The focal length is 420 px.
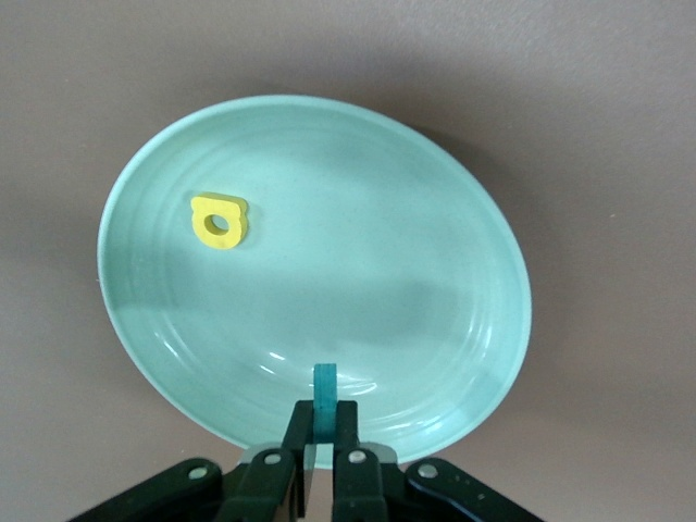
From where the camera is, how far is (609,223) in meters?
0.178

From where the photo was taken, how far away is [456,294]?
19.4cm

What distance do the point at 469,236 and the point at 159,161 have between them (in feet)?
0.430

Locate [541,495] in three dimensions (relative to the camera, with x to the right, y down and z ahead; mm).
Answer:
(120, 145, 264)

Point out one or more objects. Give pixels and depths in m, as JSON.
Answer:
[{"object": "green plate", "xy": [457, 315], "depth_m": 0.199}]

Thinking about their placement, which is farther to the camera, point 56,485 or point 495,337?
point 56,485

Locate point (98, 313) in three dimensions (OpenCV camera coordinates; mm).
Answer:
(-149, 28, 247)

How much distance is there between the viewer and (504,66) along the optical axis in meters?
0.157

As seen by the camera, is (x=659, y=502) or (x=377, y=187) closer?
(x=377, y=187)

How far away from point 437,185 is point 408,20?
0.061m

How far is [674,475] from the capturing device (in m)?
0.240

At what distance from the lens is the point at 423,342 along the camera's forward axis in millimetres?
211

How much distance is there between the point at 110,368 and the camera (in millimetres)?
268

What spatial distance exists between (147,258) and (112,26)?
0.099 m

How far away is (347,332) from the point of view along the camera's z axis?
21.7 centimetres

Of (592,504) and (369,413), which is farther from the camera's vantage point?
(592,504)

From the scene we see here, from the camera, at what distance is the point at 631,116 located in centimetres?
15.8

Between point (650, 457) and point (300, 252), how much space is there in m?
0.227
